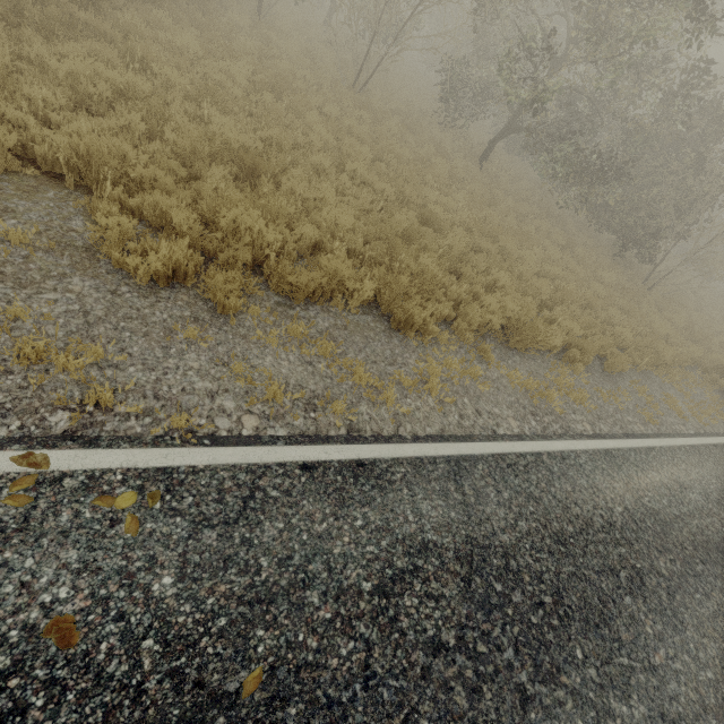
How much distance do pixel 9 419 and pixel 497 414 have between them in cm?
552

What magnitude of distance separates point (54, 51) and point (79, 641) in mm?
8674

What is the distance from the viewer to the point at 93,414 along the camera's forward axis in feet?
9.83

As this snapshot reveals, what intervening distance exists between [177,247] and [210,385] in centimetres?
165

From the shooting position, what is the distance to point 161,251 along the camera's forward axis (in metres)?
3.96

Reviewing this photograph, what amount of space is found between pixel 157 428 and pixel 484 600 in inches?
130

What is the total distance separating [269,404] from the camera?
12.4 ft

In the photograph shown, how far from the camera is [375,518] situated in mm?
3352

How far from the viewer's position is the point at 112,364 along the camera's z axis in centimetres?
336

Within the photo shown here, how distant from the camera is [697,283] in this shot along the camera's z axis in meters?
25.3

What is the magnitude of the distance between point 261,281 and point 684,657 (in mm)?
6573

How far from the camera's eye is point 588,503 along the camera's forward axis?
4.87m

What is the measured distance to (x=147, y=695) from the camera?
6.64 feet

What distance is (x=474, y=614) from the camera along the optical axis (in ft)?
10.4

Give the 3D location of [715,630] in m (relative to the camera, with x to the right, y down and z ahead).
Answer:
(4.25, 3.23, 4.35)

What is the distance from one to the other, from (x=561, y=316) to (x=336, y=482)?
7.75 metres

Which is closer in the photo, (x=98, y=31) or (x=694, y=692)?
(x=694, y=692)

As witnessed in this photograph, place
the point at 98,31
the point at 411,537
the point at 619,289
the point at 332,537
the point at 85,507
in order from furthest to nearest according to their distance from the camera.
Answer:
the point at 619,289 → the point at 98,31 → the point at 411,537 → the point at 332,537 → the point at 85,507

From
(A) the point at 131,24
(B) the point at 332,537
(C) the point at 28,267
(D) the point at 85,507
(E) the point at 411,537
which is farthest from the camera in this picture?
(A) the point at 131,24

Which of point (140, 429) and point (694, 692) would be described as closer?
point (140, 429)

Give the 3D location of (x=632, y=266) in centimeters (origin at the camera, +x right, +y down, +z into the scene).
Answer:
(1292, -456, 1727)

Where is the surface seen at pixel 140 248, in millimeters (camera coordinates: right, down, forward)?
(-2594, -1334, 4246)
